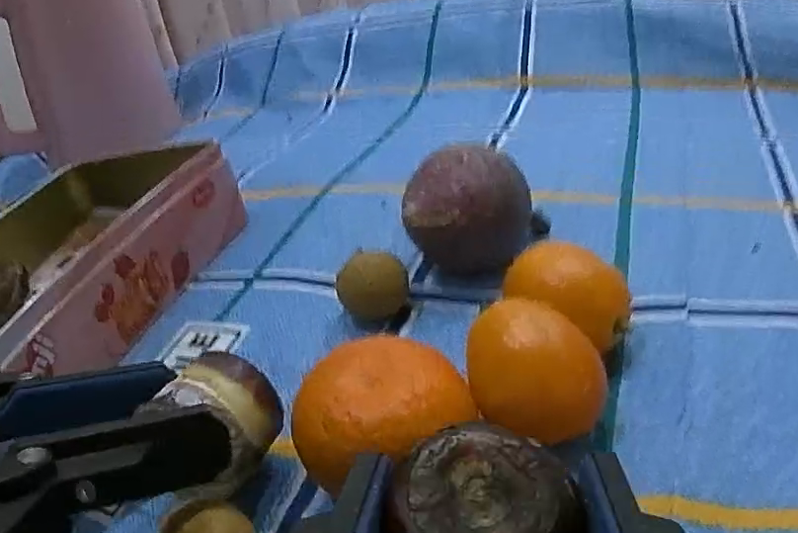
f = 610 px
[request] Would the orange fruit at [377, 395] need a longer hook than the purple fruit at [465, 198] to pull it in to the camera?
[reply] no
[request] A robot ignoring depth compares the image sizes of the orange fruit at [377, 395] and the purple fruit at [465, 198]. Would it underestimate or overestimate the true size of the orange fruit at [377, 395] relative to the purple fruit at [465, 198]?
[reply] overestimate
